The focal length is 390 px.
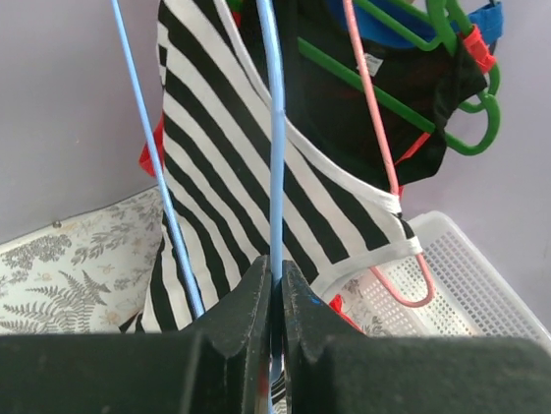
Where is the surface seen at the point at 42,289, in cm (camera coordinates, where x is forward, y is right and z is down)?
(48.9, -29.8, 10.6)

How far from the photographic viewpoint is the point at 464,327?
0.742 metres

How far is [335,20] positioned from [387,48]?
59 millimetres

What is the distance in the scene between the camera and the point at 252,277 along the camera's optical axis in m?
0.117

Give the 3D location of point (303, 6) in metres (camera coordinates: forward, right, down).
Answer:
(0.364, 0.026, -0.187)

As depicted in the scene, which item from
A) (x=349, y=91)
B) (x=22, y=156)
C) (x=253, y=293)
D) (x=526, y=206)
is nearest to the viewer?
(x=253, y=293)

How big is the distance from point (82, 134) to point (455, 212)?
0.660 m

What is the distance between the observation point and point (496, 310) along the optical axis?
722 mm

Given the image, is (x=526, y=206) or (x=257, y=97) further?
(x=526, y=206)

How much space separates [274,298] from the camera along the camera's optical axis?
10.6 cm

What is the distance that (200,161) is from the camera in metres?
0.371

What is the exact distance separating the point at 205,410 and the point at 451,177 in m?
0.782

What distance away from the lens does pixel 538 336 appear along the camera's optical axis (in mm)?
678

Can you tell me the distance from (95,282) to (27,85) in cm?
26.2

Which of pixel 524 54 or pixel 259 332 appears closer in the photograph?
pixel 259 332

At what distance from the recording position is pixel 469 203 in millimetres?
726

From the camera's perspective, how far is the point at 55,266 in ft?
1.685

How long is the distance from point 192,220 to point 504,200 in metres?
0.566

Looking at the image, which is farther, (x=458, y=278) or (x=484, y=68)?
(x=458, y=278)

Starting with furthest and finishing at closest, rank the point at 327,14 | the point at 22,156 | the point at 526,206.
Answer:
the point at 526,206, the point at 22,156, the point at 327,14

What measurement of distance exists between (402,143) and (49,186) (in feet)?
1.462

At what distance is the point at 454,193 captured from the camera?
2.426ft

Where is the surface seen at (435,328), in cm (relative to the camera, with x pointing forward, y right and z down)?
(71.1, 30.2, 22.9)
